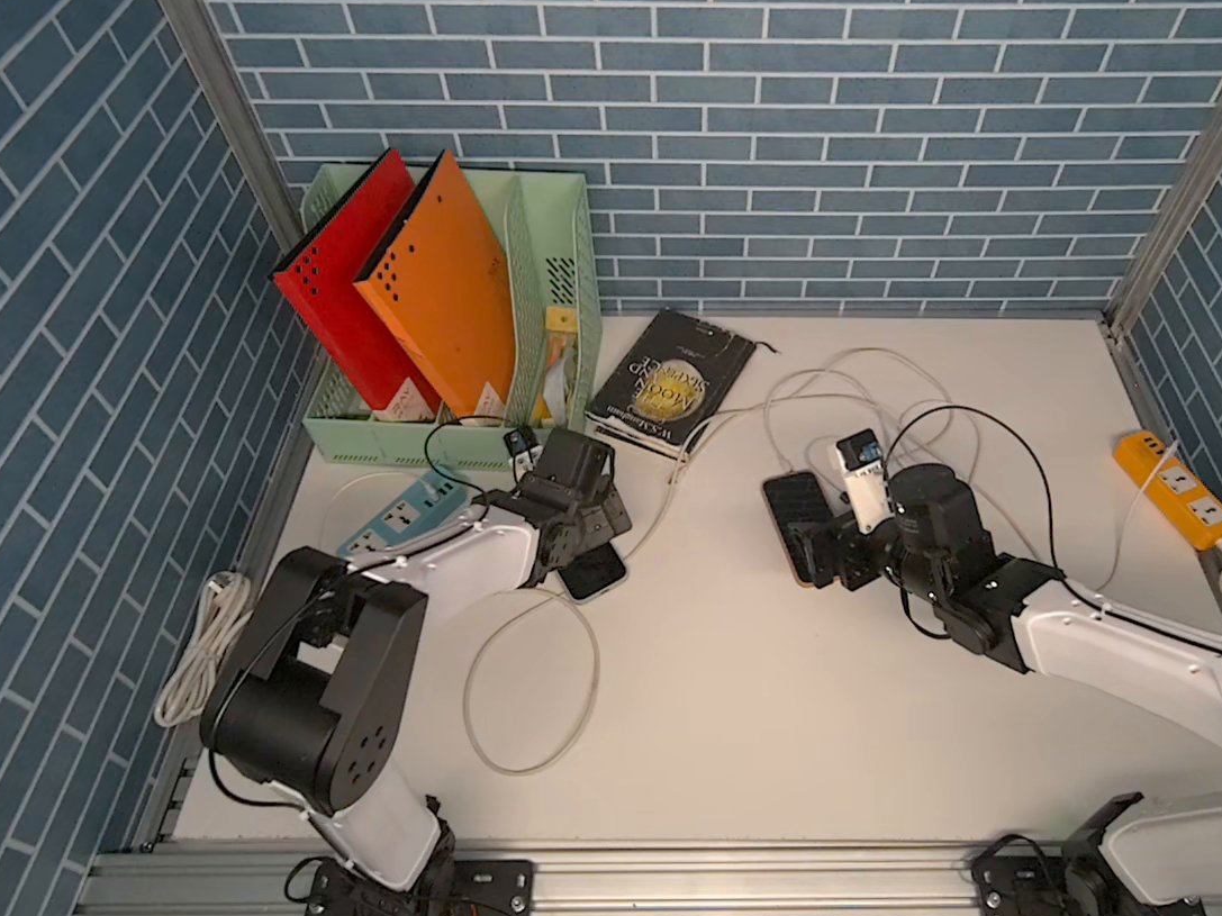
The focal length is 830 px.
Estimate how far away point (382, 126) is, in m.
1.027
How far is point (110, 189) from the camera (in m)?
0.793
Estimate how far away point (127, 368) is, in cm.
82.0
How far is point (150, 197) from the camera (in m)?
0.862
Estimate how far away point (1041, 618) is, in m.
0.602
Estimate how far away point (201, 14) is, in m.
0.906
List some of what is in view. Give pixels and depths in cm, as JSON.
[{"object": "red folder", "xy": [315, 280], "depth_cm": 87.6}, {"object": "orange folder", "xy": [426, 283], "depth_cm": 86.6}]
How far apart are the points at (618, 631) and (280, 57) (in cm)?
76.5
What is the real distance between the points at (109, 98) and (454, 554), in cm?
60.3
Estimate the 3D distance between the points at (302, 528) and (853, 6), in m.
0.882
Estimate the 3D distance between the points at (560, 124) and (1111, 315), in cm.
87.0
